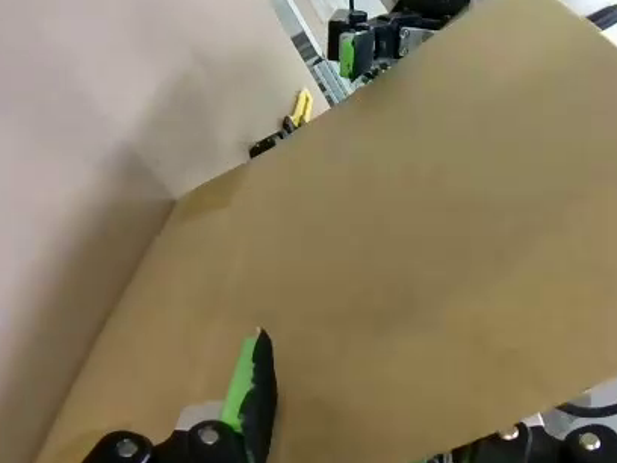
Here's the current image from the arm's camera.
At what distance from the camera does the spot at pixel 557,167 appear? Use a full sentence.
From the lens, the spot at pixel 557,167 is about 14.6 centimeters away.
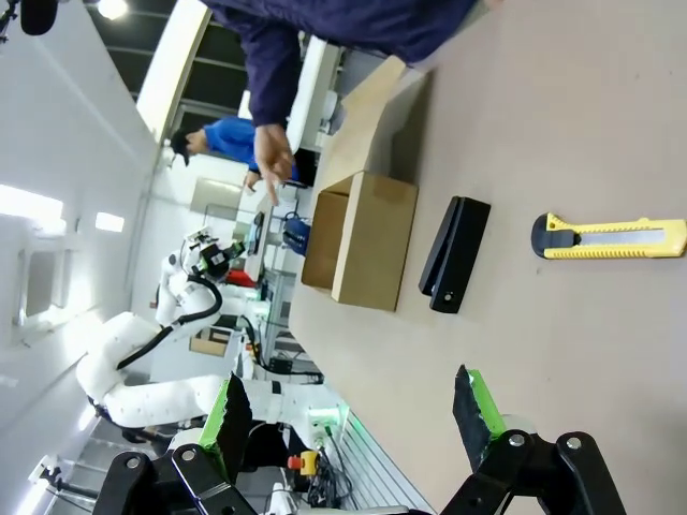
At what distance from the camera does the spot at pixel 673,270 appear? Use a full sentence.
From the lens, the spot at pixel 673,270 is about 18.0 centimeters away.
